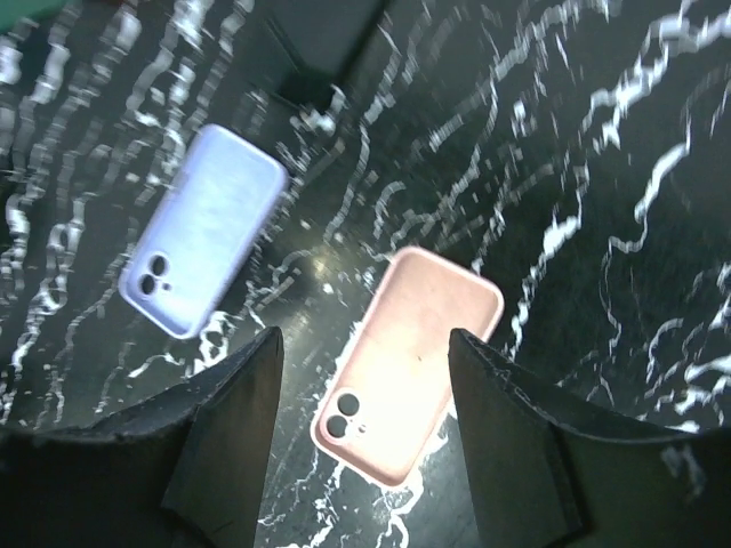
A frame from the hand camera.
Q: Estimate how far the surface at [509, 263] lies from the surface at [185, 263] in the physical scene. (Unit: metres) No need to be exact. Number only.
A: 0.24
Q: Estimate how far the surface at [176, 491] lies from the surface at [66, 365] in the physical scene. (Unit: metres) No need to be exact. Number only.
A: 0.38
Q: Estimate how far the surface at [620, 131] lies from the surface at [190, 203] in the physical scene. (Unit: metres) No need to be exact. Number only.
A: 0.30
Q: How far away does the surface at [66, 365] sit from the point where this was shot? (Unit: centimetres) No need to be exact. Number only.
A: 37
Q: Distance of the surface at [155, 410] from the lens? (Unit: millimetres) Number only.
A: 81
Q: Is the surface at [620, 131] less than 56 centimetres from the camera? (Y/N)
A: Y
